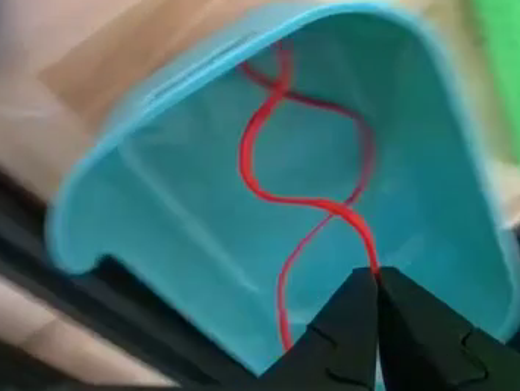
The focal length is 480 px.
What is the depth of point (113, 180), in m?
0.14
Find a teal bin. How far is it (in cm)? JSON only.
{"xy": [154, 212], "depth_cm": 16.3}
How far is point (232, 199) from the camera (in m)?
0.18
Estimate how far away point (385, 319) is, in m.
0.09
